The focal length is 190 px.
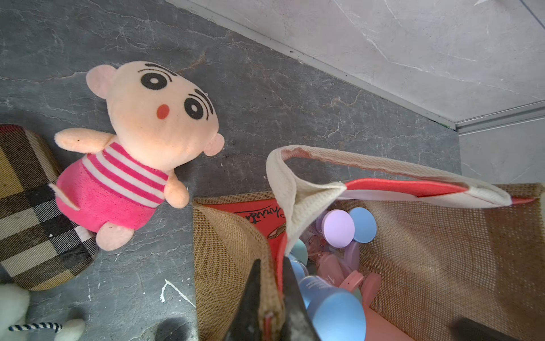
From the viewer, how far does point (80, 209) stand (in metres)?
0.17

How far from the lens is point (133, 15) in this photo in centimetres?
26.7

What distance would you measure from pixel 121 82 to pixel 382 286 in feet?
1.25

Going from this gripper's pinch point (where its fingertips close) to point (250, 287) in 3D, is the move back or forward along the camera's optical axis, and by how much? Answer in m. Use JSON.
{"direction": "back", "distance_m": 0.019}

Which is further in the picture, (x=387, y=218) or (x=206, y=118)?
(x=387, y=218)

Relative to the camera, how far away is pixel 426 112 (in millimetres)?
537

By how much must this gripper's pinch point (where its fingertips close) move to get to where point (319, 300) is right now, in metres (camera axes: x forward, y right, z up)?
(0.018, 0.028, -0.026)

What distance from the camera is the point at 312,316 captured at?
0.11 meters

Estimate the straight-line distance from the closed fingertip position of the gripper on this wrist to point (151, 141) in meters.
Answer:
0.16

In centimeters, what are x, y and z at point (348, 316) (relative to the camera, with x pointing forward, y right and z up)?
(11.4, 4.6, -8.5)

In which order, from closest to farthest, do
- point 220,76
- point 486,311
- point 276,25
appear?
point 486,311 < point 220,76 < point 276,25

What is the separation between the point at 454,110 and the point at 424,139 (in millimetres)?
141

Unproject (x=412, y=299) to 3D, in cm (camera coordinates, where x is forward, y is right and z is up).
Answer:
(22.7, 16.8, -15.2)

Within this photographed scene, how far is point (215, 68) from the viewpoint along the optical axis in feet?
1.00

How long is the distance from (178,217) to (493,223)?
33.5 cm

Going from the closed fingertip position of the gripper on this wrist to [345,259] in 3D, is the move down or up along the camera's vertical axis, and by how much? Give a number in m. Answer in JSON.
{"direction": "down", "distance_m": 0.069}

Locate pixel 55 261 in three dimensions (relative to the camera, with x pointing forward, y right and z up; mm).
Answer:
(186, -211, -90)

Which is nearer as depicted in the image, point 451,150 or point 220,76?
point 220,76

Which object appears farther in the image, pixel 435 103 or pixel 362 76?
pixel 435 103

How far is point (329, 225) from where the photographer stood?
235 mm

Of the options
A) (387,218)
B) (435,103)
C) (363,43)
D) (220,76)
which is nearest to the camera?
(387,218)

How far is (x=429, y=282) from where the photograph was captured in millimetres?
213

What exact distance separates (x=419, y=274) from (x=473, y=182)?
0.473 ft

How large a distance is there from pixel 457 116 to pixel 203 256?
0.77 meters

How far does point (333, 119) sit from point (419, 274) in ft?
0.89

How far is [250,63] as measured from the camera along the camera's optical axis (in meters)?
0.33

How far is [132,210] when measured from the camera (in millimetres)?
194
